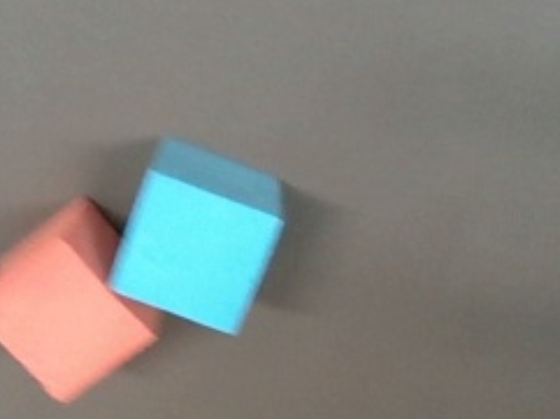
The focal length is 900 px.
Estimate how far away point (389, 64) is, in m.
0.413
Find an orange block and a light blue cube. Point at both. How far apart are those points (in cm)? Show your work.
Orange block: pixel (45, 301), depth ≈ 40.7 cm
Light blue cube: pixel (200, 236), depth ≈ 38.9 cm
Offset across the image ≈ 7.5 cm
Depth offset = 40.7 - 38.9 = 1.8 cm
Distance = sqrt(offset across the image^2 + depth offset^2) = sqrt(7.5^2 + 1.8^2) = 7.7 cm
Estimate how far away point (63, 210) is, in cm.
44.7
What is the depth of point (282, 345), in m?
0.476
